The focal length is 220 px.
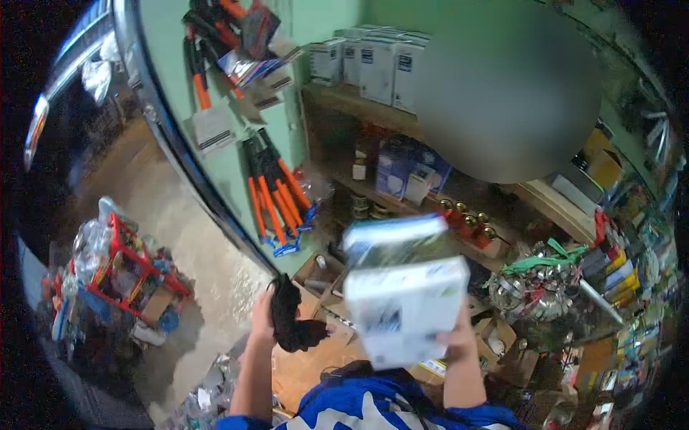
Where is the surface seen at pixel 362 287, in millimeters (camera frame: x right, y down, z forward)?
(6, 66, 212)

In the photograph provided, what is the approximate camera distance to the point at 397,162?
0.70 m

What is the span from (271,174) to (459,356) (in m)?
0.70

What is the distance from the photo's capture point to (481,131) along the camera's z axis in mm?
498

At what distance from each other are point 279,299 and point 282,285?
0.03 m

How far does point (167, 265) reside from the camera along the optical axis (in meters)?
1.39

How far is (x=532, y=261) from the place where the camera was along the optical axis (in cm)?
49.1

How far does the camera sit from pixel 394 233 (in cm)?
26.8

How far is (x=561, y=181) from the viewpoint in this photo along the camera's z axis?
1.263ft

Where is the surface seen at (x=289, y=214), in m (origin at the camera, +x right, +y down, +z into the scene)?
(-0.270, -0.026, 0.859)

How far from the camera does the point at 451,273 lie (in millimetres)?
205

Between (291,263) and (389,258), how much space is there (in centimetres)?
95.2

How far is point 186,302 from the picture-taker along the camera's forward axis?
1.36m

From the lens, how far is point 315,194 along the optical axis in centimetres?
99.4

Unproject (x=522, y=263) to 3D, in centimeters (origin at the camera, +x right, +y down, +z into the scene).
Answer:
(51.1, 13.3, 53.0)
